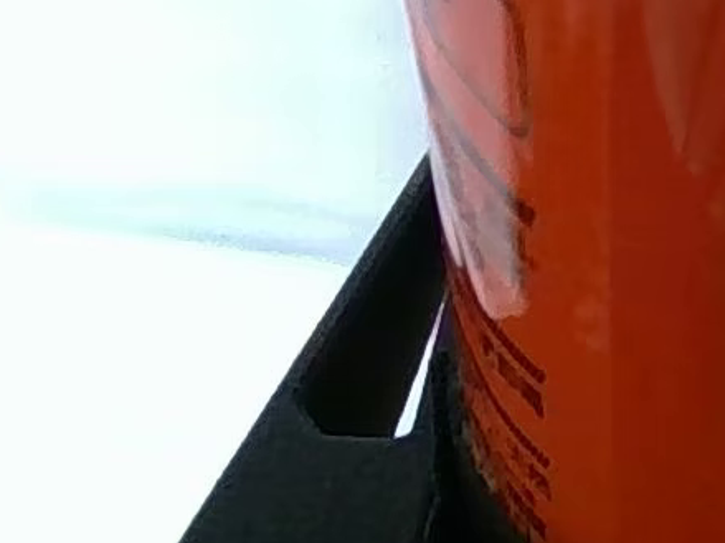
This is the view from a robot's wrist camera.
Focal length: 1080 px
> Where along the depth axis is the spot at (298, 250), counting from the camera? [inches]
about 16.3 in
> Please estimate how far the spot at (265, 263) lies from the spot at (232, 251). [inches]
about 0.5 in
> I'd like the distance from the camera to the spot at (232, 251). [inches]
about 16.3 in
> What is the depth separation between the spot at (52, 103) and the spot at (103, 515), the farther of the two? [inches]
about 6.1 in
